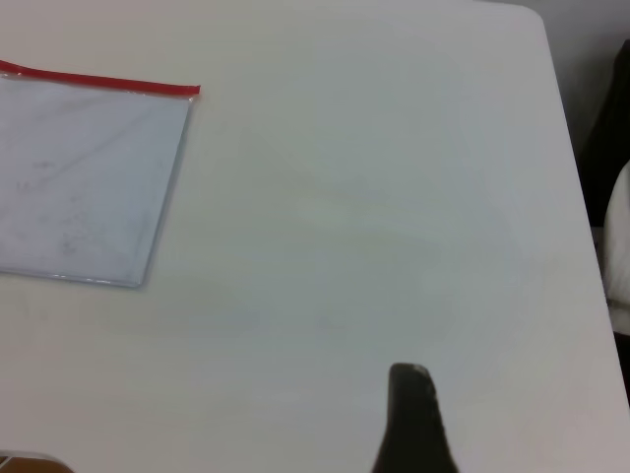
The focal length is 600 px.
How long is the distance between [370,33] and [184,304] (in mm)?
397

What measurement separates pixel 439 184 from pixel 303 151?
139 millimetres

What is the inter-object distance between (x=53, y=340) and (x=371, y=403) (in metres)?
0.256

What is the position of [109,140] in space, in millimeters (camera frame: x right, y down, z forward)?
(-195, -99, 588)

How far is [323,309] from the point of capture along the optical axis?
1.671ft

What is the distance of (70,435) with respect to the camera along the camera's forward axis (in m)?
0.442

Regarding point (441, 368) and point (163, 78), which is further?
point (163, 78)

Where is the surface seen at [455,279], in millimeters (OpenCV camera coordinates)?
(130, 34, 535)

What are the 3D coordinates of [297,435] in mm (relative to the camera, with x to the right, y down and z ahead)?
(-9, 146, 453)

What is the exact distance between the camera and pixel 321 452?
44.8 centimetres

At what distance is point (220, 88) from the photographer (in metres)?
0.638

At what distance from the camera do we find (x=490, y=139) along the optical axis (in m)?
0.627

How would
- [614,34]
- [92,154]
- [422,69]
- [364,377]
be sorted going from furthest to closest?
[614,34] → [422,69] → [92,154] → [364,377]

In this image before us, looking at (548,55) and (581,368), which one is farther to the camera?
(548,55)

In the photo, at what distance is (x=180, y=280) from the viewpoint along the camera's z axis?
1.686 ft

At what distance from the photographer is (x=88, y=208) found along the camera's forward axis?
1.788ft

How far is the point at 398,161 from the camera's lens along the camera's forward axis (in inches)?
23.73

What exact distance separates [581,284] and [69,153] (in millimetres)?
490

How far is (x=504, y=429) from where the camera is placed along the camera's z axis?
1.533ft

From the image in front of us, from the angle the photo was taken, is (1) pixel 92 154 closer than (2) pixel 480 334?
No

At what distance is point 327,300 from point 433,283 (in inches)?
3.82

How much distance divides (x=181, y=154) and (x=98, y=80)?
0.131m

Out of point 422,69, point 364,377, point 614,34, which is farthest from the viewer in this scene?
point 614,34
